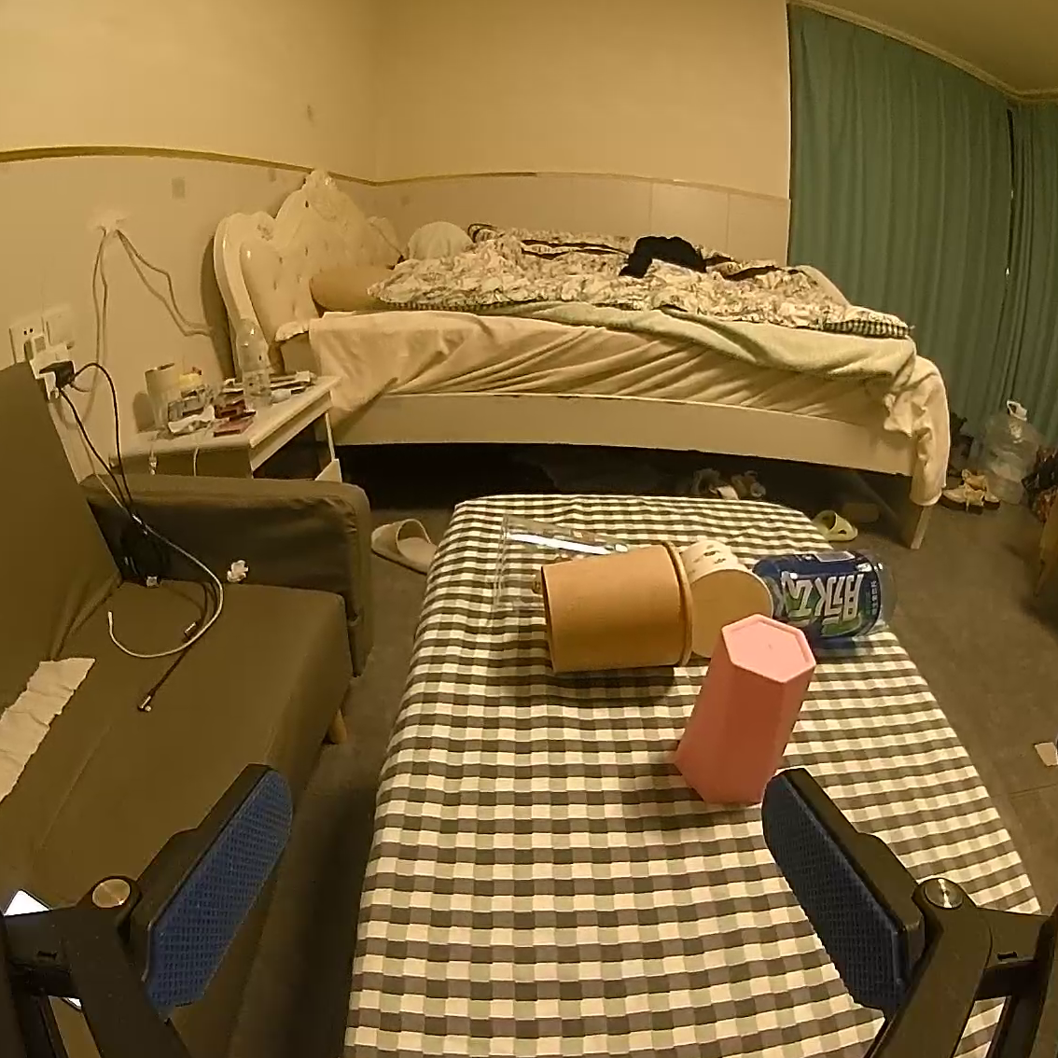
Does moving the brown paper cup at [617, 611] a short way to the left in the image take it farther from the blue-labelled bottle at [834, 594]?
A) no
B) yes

B

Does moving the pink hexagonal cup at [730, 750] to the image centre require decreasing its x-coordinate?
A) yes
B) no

A

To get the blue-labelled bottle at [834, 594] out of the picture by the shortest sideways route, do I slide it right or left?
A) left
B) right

B

